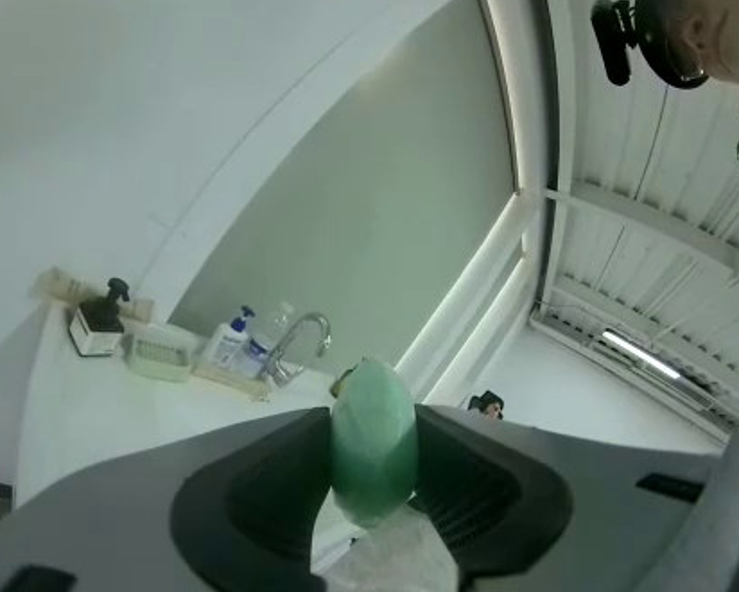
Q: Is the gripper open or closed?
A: Closed on an object
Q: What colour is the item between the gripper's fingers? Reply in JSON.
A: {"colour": "green"}
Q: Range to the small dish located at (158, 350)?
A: ~0.45 metres
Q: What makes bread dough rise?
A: Yeast
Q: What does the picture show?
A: A gripper holds a pale green object near a white counter with a curved metal faucet and pump bottles, with a person partly visible at the top right.
